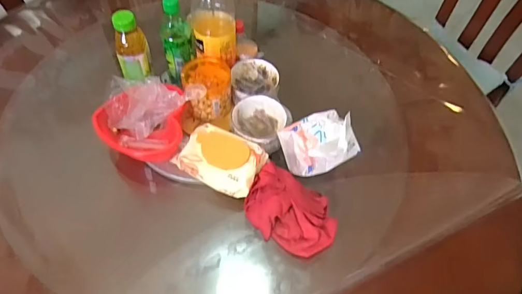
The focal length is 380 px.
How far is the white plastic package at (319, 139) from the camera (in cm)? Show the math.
Endpoints: (283, 153), (354, 132)
Actual span: about 13.9 cm
Span in pixels = sqrt((354 - 283)^2 + (153 - 132)^2) = 74 px
Distance = focal length * actual span / span in pixels = 380 * 13.9 / 74 = 71.4 cm
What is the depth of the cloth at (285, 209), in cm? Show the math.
Endpoints: (251, 186), (333, 242)
Actual span: about 17.8 cm
Span in pixels = sqrt((333 - 251)^2 + (242 - 186)^2) = 99 px
Distance = focal length * actual span / span in pixels = 380 * 17.8 / 99 = 68.3 cm
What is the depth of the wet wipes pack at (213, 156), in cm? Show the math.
Endpoints: (187, 140), (254, 179)
Actual span: about 14.5 cm
Span in pixels = sqrt((254 - 187)^2 + (179 - 140)^2) = 78 px
Distance = focal length * actual span / span in pixels = 380 * 14.5 / 78 = 70.6 cm
